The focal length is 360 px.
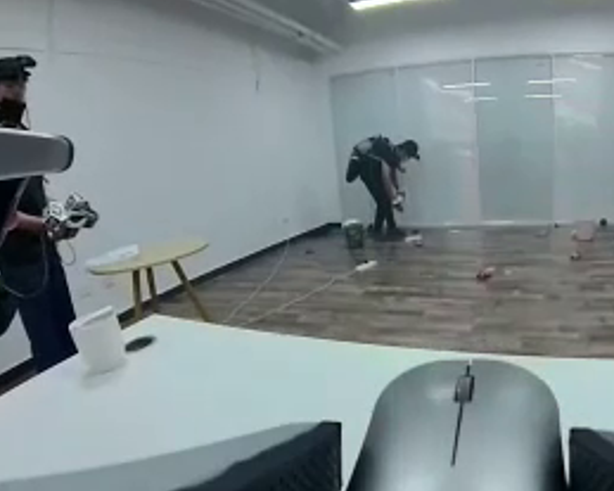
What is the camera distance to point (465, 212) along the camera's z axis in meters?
4.344

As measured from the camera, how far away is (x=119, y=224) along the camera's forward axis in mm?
2945

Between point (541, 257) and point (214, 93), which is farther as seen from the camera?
point (214, 93)

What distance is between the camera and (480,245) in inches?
133.39

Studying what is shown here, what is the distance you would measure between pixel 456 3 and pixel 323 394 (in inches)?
196.78

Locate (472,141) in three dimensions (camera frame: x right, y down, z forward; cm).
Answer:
(198.2, -135.4, 410.1)

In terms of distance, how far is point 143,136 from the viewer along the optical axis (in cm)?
308.0

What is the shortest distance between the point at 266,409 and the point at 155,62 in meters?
3.454

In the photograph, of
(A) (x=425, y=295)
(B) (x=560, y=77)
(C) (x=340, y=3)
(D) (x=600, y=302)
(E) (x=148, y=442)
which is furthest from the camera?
(C) (x=340, y=3)

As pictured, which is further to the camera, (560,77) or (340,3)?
(340,3)

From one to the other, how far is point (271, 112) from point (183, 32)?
4.370 ft

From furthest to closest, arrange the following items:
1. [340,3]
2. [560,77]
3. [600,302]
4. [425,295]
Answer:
[340,3] > [560,77] > [425,295] > [600,302]

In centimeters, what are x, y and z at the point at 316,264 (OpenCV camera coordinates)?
(8.6, 18.5, 364.6)

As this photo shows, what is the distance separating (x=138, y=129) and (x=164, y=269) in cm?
117.2

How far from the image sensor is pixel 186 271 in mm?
3478

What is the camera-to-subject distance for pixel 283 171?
14.738 feet

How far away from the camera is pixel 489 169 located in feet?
13.330

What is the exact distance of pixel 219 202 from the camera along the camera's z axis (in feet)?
12.364

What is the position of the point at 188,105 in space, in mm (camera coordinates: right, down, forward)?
(-1131, -1257, 3418)

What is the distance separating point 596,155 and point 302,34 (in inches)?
148.30

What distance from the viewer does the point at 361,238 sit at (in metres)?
4.003

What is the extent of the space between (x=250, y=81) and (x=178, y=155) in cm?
124.8

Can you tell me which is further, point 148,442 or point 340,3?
point 340,3
